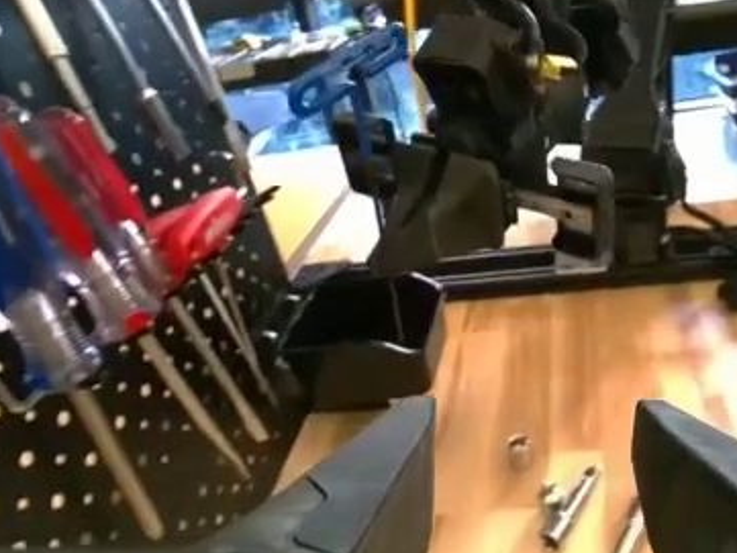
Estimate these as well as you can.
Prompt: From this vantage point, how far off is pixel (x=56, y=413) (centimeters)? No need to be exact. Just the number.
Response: 30

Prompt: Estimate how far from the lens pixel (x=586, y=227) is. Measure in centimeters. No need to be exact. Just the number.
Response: 35

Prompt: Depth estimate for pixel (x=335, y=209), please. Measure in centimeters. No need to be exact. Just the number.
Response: 105

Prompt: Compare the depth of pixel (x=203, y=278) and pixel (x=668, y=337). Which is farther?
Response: pixel (x=668, y=337)

